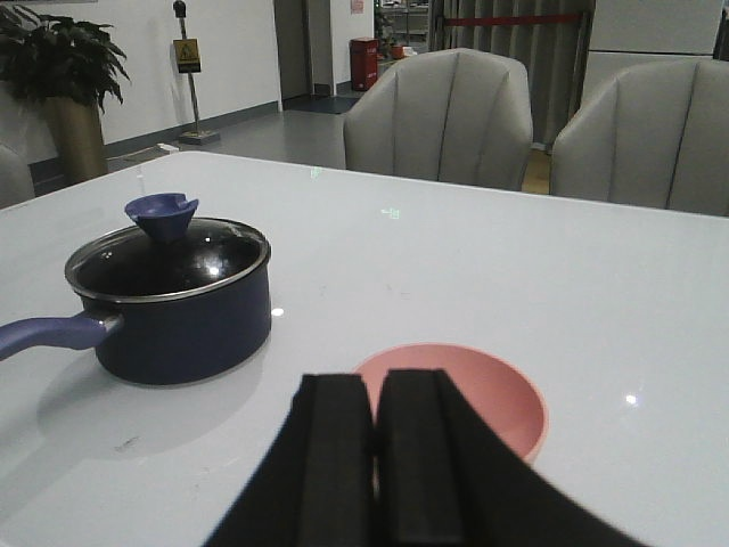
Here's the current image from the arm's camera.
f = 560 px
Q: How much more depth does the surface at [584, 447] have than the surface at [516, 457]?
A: 12.7 inches
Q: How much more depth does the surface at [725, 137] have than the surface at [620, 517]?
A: 30.7 inches
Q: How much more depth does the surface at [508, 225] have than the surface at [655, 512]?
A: 17.4 inches
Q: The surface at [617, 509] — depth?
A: 14.1 inches
